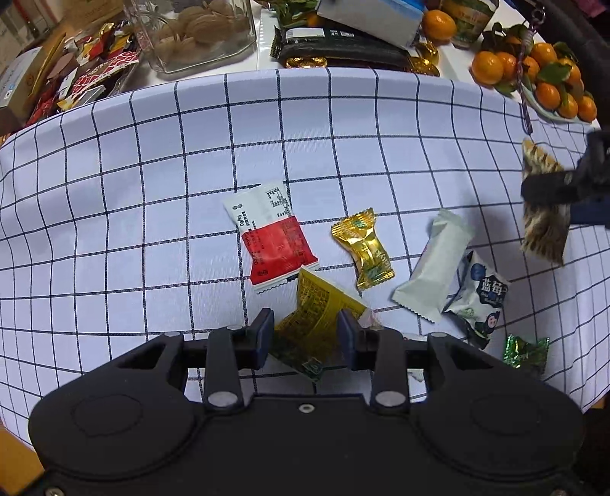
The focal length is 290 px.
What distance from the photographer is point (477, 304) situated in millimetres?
166

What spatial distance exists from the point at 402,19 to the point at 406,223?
0.193 m

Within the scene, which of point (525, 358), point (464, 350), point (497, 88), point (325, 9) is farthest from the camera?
point (497, 88)

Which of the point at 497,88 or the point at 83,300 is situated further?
the point at 497,88

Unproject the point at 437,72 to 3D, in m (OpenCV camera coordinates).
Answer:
(0.135, -0.184, 0.232)

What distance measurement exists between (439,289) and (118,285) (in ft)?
0.781

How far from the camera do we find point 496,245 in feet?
0.659

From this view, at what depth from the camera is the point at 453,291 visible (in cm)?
19.1

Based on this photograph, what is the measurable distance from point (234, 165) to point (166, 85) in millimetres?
89

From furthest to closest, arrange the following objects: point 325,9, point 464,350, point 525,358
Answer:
point 325,9 → point 525,358 → point 464,350

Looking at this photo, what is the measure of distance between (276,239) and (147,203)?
0.114 metres

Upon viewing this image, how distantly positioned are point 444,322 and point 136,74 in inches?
15.61

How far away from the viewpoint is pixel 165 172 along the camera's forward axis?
20.1cm

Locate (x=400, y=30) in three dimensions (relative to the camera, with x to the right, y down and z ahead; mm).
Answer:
(87, -206, 199)

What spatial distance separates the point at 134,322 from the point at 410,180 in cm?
24.2

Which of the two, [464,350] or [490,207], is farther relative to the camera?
[490,207]

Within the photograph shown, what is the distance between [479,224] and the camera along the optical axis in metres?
0.205

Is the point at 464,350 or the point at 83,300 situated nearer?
the point at 464,350

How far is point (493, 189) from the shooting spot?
21.3 cm

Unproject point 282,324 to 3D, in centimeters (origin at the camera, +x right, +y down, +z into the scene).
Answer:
(-1.5, 4.3, 16.1)

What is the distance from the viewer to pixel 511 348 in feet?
0.569

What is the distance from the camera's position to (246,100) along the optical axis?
191 mm

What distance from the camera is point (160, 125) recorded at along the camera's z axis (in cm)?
18.7
